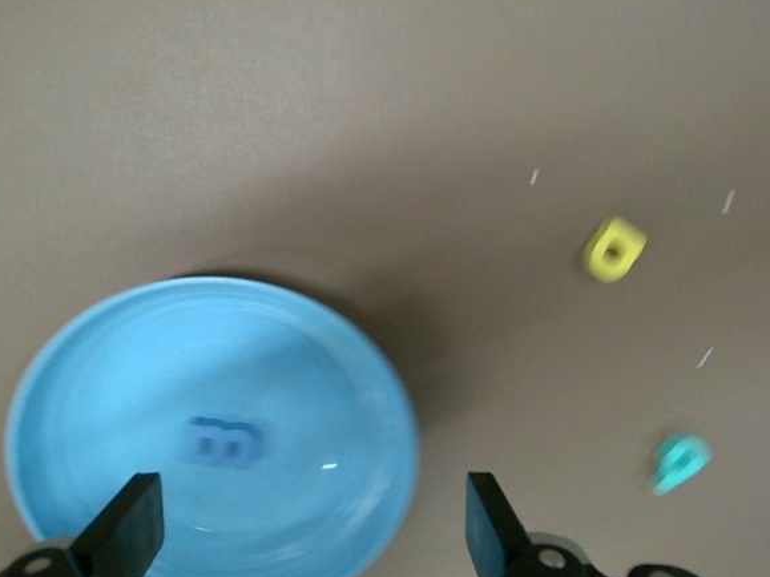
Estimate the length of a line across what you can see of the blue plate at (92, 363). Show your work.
Actual size: about 19.7 cm
Opposite edges: (5, 439), (416, 439)
Apparent size = 416 - 5 = 411 px
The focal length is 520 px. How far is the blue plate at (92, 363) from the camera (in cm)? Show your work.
Distance = focal length * actual size / apparent size = 520 * 19.7 / 411 = 24.9 cm
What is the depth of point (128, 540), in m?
0.127
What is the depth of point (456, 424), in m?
0.290
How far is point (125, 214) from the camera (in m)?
0.245
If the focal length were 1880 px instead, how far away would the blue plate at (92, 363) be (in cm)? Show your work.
Distance = focal length * actual size / apparent size = 1880 * 19.7 / 411 = 90.1 cm
